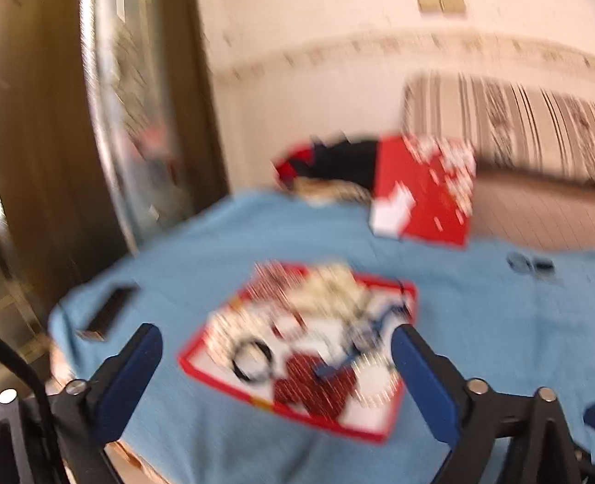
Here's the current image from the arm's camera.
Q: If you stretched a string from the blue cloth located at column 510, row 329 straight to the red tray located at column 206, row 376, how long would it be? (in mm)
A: 427 millimeters
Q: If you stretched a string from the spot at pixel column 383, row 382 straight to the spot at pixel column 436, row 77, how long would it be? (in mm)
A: 787 millimeters
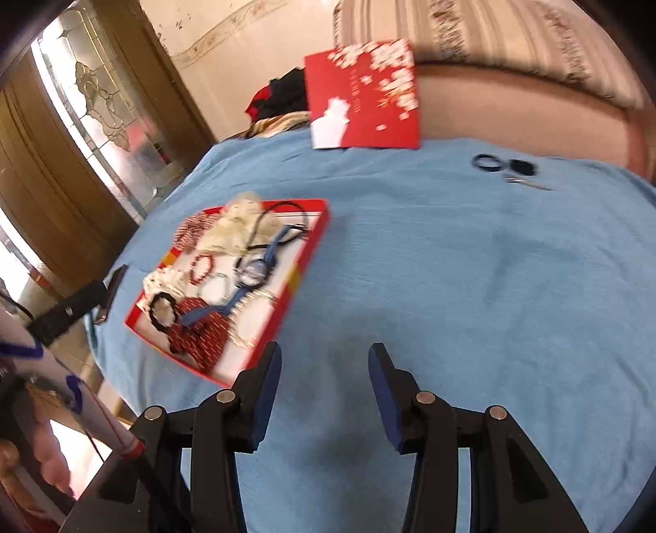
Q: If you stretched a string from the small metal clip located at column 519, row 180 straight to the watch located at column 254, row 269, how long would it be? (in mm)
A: 409 millimeters
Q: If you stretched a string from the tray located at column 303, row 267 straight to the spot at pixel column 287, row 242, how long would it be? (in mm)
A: 53 millimeters
